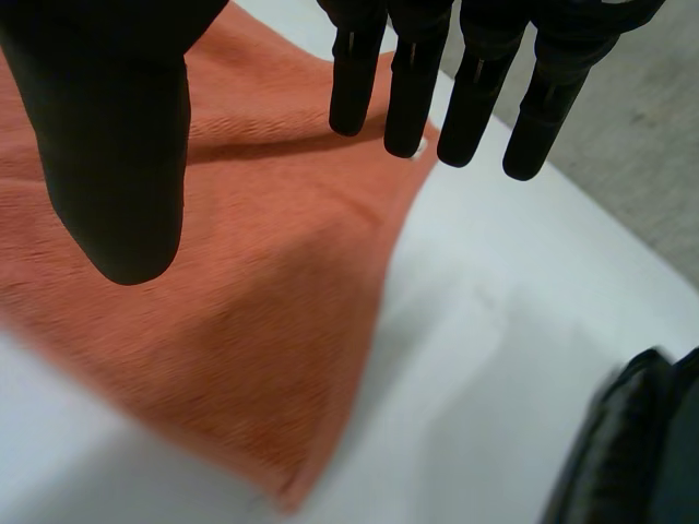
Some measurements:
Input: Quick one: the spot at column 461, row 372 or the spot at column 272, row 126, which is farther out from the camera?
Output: the spot at column 272, row 126
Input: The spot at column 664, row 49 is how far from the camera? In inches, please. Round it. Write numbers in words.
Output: nineteen inches
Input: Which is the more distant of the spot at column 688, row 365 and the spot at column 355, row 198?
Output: the spot at column 355, row 198
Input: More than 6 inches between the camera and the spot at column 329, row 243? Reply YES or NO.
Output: YES
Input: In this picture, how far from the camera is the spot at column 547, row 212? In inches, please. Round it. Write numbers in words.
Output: nineteen inches
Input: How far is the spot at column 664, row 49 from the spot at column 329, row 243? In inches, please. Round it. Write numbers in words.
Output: twenty inches
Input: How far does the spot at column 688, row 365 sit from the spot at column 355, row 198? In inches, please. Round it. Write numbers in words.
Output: nine inches
